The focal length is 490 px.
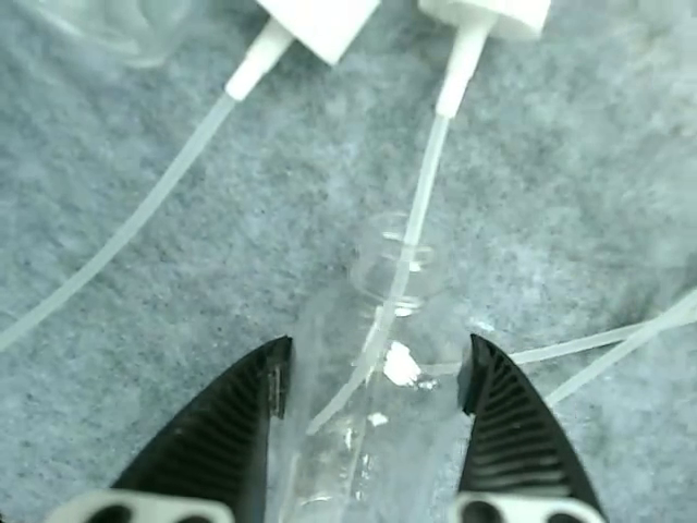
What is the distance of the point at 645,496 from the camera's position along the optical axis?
0.162m

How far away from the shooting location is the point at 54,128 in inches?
4.62

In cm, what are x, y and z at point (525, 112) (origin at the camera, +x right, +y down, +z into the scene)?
(3.7, -3.4, 11.3)

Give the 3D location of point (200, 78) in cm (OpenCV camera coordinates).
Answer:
(-3.6, -4.2, 11.2)

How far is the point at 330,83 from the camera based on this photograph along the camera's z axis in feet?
0.365

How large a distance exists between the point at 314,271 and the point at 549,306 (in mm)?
65

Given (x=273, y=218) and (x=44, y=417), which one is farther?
(x=44, y=417)

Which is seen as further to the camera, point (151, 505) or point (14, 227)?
point (14, 227)

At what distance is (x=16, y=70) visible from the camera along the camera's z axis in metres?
0.112

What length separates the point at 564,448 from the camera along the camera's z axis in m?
0.085

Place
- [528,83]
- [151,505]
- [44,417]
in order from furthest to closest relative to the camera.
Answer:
[44,417] → [528,83] → [151,505]

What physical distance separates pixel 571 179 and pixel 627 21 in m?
0.035

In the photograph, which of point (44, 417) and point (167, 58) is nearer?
point (167, 58)

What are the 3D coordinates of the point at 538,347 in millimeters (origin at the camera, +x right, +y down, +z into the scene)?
(50, 24, 140)

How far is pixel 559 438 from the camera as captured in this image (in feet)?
0.288

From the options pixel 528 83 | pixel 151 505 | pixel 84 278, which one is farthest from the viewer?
pixel 84 278

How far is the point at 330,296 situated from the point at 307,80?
0.178 feet

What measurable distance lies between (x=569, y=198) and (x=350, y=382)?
2.89 inches

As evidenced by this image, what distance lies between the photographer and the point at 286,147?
0.386ft

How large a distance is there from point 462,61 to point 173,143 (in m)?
0.069

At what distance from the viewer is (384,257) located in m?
0.126

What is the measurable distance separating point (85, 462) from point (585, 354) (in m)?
0.164

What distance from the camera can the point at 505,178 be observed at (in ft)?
0.392
